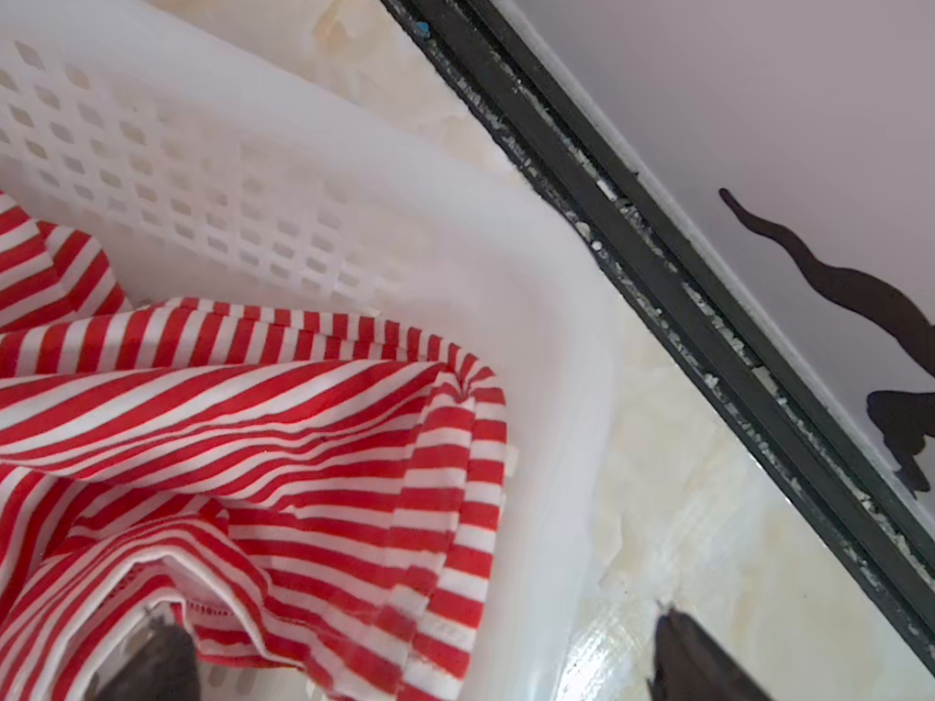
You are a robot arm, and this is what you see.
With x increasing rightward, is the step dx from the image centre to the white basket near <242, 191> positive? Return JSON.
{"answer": "no"}
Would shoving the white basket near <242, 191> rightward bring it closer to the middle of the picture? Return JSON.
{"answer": "yes"}
